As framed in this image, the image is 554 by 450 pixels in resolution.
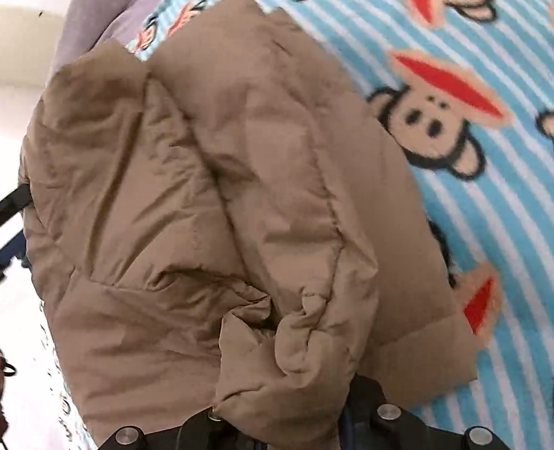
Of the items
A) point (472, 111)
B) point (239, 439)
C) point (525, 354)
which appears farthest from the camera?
point (472, 111)

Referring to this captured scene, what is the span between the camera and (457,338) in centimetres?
11.5

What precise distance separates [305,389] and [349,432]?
17mm

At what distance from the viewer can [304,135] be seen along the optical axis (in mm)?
110

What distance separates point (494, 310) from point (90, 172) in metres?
0.216

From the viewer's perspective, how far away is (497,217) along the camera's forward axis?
11.4cm

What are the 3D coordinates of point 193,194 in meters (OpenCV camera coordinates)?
(-0.036, -0.014, 0.128)

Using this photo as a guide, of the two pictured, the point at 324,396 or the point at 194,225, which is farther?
the point at 194,225

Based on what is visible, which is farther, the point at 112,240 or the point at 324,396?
the point at 112,240

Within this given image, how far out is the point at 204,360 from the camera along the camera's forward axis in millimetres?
120

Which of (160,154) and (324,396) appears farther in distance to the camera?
(160,154)

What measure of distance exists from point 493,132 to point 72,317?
0.235 meters

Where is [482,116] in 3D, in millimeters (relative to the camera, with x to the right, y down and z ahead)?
(101, -60, 123)

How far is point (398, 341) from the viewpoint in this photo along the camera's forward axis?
0.126 m

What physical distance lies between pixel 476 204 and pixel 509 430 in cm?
11.2

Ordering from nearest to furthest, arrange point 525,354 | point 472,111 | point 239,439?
point 239,439 → point 525,354 → point 472,111

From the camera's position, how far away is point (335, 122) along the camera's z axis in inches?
5.92

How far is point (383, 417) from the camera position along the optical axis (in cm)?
6.5

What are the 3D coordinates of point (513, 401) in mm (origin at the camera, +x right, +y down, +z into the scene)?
(109, 77, 91)

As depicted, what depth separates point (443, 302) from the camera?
0.121 metres

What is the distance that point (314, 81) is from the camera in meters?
0.157

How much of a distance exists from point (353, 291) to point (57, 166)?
17.0 centimetres

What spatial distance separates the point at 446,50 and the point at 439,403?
0.193 m
